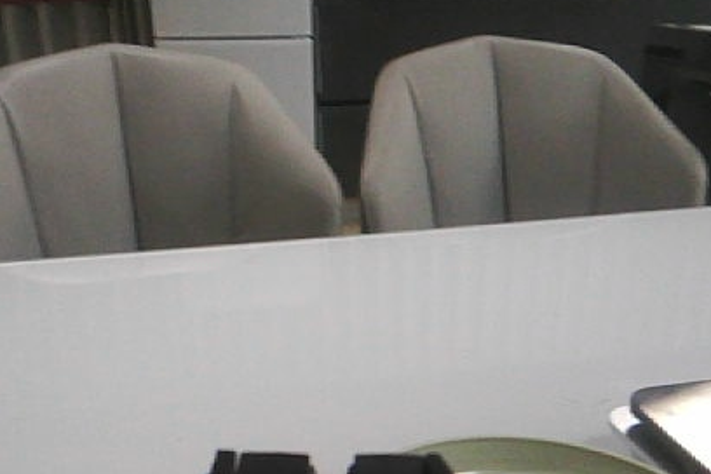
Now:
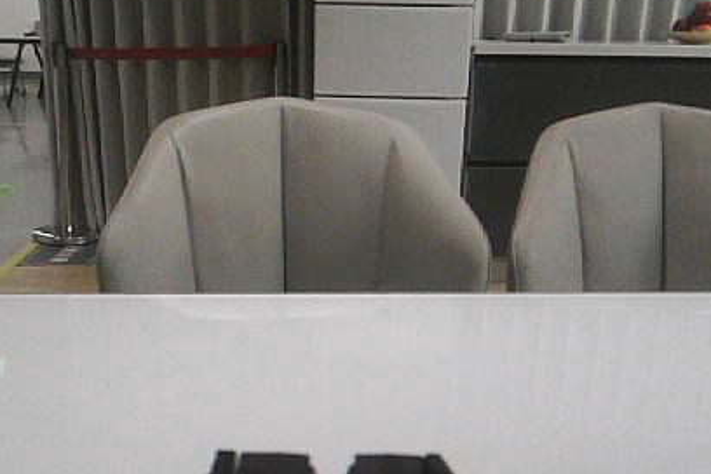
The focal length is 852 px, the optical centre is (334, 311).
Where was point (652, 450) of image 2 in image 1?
[497, 375]
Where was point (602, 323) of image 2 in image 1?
[448, 257]
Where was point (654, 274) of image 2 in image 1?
[497, 205]
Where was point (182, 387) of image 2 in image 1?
[32, 360]
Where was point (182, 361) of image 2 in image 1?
[30, 332]
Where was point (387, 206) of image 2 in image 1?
[235, 154]
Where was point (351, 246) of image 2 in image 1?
[202, 197]
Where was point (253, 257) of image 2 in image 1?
[100, 215]
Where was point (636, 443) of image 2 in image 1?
[483, 370]
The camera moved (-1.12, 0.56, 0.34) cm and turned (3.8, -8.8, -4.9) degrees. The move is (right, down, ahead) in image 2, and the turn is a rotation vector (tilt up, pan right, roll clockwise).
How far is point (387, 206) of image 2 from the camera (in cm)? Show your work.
Match in image 1: (235, 154)
Lens distortion: small
Corrected for the turn = (235, 154) rotated by (-3.8, 8.8, 4.9) degrees = (378, 210)
Shift in x = 378 - 387 = -9 px, too small to triangulate
Depth by eye ~ 112.2 cm
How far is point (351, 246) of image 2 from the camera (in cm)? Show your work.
Match in image 1: (202, 197)
Lens distortion: small
Corrected for the turn = (202, 197) rotated by (-3.8, 8.8, 4.9) degrees = (342, 250)
Shift in x = 342 - 351 = -9 px, too small to triangulate
Depth by eye ~ 113.9 cm
